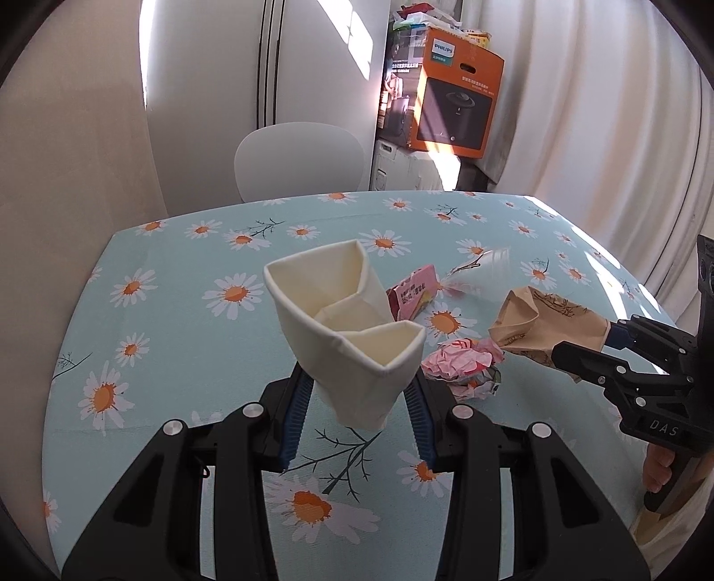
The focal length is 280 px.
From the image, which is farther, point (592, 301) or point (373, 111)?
point (373, 111)

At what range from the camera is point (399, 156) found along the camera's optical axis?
103.5cm

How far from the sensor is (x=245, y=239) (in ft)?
1.035

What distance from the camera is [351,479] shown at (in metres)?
0.135

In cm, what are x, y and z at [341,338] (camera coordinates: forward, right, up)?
(7.0, -0.4, -1.2)

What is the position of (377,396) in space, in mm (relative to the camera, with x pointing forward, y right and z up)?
(83, 7, -34)

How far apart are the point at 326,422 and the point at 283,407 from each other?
9.6cm

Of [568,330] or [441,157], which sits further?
[441,157]

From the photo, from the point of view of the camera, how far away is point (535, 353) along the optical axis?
150 millimetres

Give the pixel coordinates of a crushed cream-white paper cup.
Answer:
[352, 339]

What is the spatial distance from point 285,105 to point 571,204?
116.8 cm

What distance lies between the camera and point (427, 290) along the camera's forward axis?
0.789 ft

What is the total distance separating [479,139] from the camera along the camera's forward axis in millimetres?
1015

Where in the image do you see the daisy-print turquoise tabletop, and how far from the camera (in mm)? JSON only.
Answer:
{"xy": [178, 357], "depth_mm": 181}

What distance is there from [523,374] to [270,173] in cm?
75.4

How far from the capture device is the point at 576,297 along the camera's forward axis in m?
0.298

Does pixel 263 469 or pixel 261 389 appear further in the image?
pixel 261 389

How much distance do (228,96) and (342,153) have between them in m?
0.543

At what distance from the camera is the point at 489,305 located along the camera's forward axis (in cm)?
26.7
